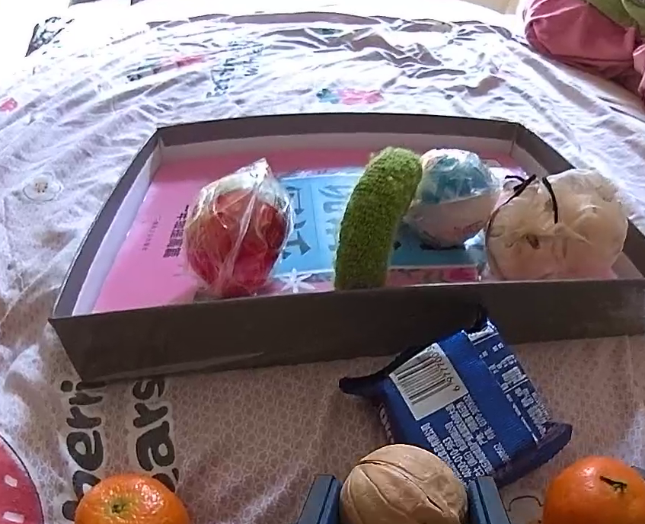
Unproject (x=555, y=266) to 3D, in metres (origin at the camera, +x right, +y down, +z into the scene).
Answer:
(0.116, -0.001, 0.218)

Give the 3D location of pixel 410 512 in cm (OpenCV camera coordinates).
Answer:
(1.8, 5.5, 9.2)

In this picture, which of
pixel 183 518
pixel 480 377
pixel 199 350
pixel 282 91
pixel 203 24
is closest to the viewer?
pixel 183 518

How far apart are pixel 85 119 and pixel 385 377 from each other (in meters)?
0.434

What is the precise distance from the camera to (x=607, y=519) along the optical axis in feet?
0.318

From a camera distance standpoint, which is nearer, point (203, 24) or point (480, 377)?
point (480, 377)

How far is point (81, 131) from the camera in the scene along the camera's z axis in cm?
41.0

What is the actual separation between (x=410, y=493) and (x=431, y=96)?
1.625 feet

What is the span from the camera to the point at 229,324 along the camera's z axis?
181mm

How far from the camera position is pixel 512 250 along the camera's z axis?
0.225m

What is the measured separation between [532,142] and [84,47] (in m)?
0.771

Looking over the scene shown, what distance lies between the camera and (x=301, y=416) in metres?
0.170

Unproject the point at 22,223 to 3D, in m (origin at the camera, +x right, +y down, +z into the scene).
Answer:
(-0.215, -0.040, 0.287)

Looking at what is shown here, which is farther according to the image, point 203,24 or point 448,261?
point 203,24

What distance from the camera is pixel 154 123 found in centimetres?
42.6

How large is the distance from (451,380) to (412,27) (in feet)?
2.742

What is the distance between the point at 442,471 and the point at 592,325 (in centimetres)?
14.8

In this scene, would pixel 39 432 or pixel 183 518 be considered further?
pixel 39 432

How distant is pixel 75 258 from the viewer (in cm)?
20.7

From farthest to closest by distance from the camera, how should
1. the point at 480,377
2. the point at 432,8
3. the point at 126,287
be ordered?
1. the point at 432,8
2. the point at 126,287
3. the point at 480,377

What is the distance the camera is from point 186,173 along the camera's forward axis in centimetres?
34.1

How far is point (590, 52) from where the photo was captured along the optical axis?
789 millimetres

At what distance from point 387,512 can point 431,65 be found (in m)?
0.646
